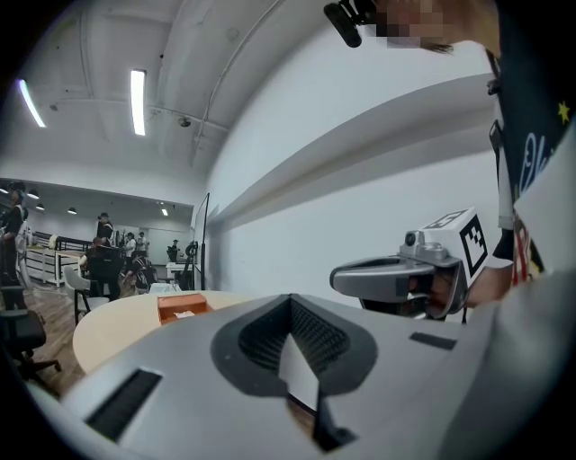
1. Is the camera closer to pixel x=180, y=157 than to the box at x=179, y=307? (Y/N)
N.
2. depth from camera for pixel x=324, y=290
Approximately 57 cm.
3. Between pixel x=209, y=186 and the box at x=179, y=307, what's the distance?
Approximately 256 cm.
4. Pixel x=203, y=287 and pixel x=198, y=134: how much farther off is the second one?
Approximately 65 cm.
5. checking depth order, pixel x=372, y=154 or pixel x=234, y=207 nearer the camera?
Pixel x=372, y=154.
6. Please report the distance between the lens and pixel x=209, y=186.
Approximately 247 cm.
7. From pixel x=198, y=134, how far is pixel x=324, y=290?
Approximately 297 cm.
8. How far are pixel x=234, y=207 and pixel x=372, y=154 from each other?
Approximately 116 cm.
